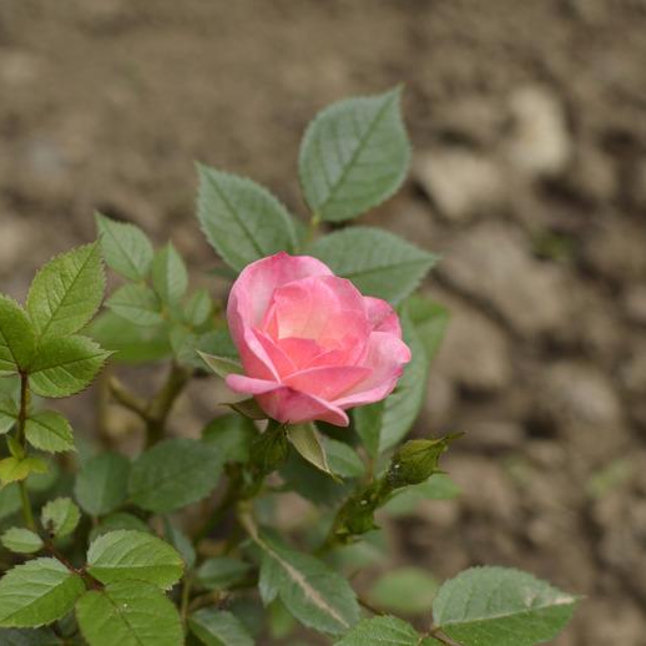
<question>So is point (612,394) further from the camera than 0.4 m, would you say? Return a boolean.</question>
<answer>true</answer>
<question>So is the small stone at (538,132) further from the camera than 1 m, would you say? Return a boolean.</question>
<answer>false</answer>
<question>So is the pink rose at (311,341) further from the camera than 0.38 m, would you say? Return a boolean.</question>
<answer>false</answer>
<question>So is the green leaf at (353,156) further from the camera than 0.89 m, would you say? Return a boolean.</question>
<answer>false</answer>
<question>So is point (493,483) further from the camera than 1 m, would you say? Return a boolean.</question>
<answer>false</answer>
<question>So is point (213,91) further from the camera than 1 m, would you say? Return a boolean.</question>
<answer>false</answer>
